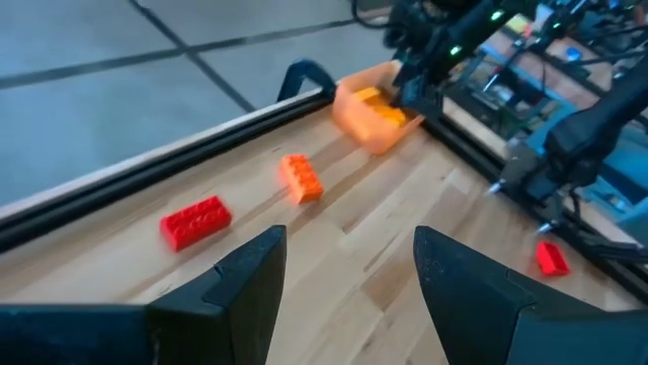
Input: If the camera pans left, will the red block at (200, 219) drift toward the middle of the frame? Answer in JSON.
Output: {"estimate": "yes"}
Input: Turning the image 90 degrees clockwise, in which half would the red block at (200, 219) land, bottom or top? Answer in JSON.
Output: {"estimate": "top"}
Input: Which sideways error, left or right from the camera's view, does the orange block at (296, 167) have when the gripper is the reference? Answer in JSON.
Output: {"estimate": "left"}
